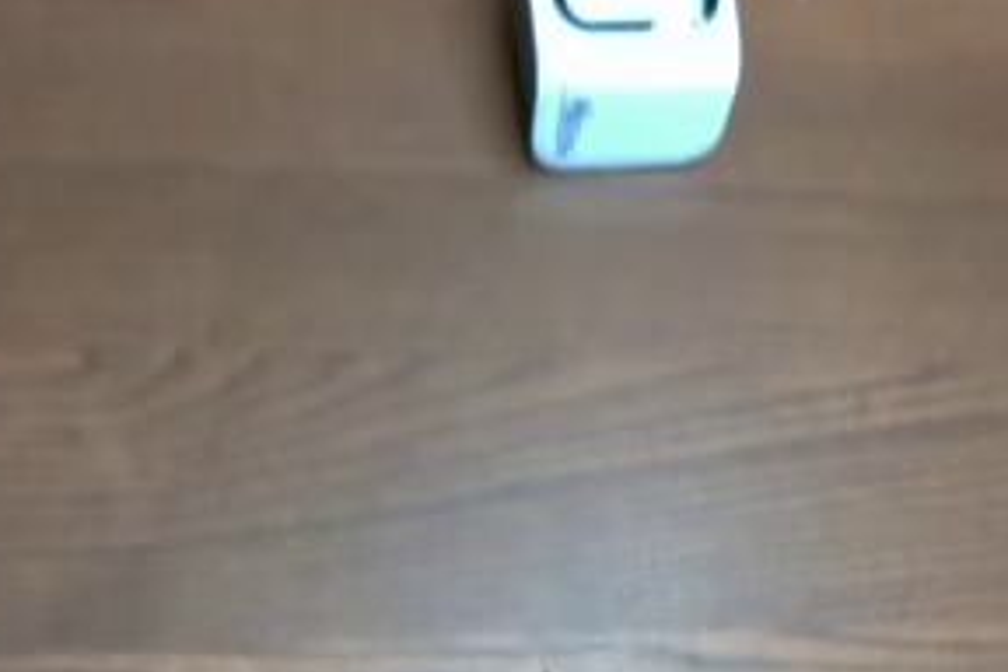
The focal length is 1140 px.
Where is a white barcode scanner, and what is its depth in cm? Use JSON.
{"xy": [628, 33], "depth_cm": 46.7}
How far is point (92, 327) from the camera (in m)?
0.446
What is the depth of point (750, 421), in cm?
49.1
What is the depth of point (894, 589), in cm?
47.8
